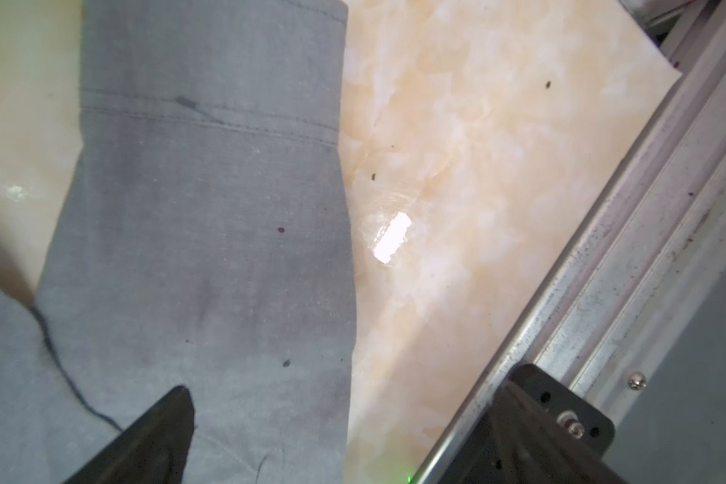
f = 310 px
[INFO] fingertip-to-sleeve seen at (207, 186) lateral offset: Left 2.1 inches.
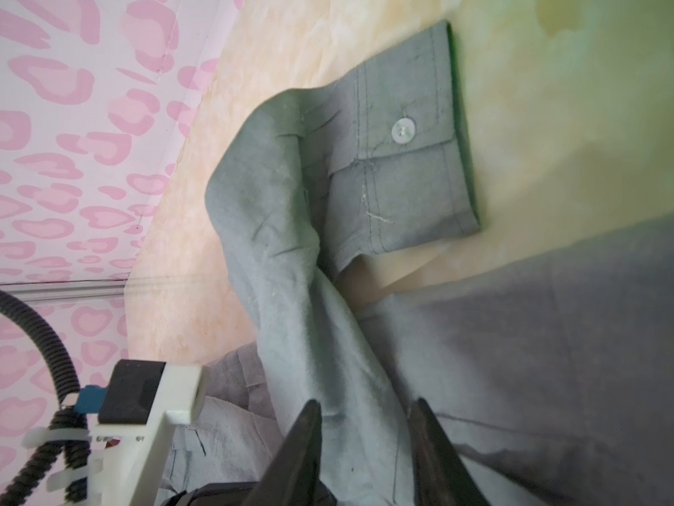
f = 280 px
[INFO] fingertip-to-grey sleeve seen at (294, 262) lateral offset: Left 1.3 inches.
